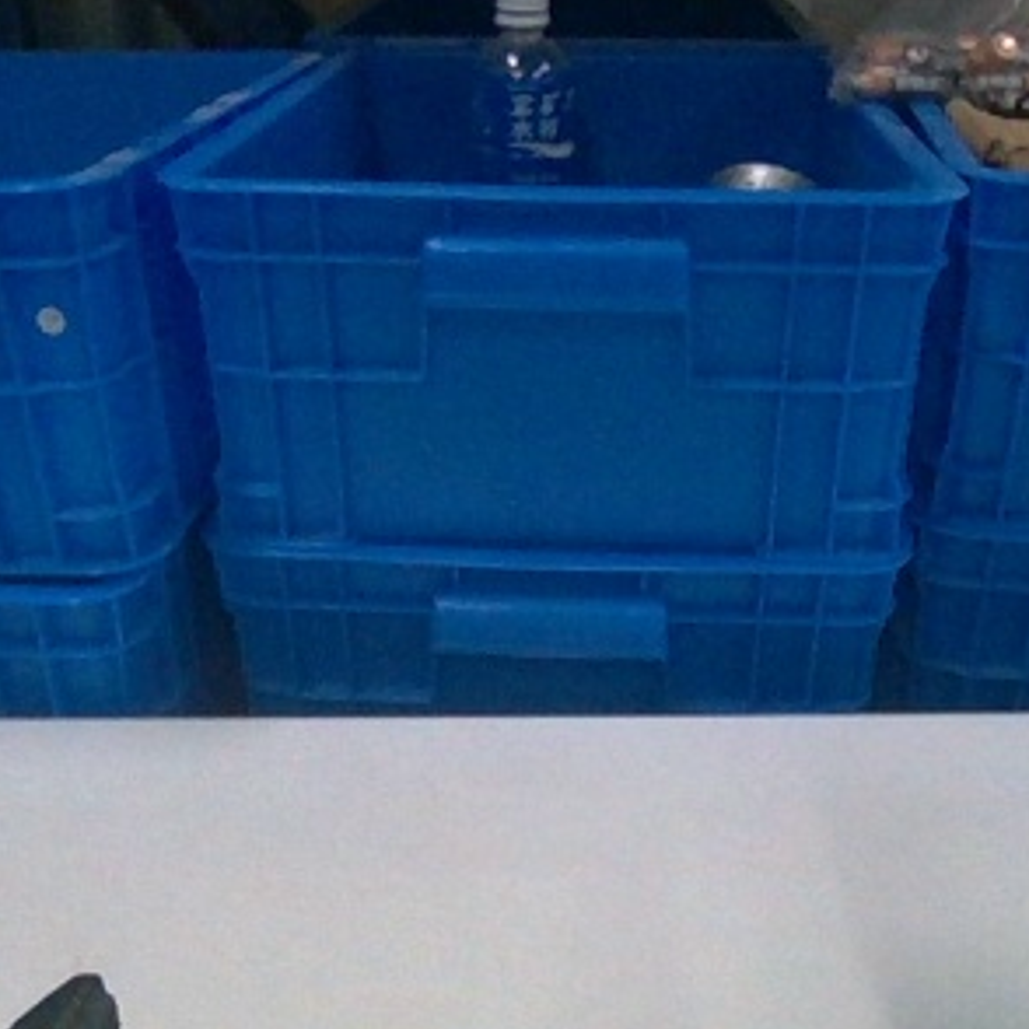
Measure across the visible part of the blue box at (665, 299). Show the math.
Actual span ≈ 28.9 cm
Edge pixels: (202, 291), (923, 304)
Span in pixels = √((923 − 202)² + (304 − 291)²) = 721 px
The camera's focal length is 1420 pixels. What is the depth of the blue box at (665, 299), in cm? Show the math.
Distance = focal length × actual span ÷ span in pixels = 1420 × 28.9 ÷ 721 = 56.9 cm
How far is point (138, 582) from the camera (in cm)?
58.9
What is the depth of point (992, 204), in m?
0.58
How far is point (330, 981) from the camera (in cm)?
46.5
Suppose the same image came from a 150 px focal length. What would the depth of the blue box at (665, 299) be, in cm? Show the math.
Distance = focal length × actual span ÷ span in pixels = 150 × 28.9 ÷ 721 = 6.0 cm
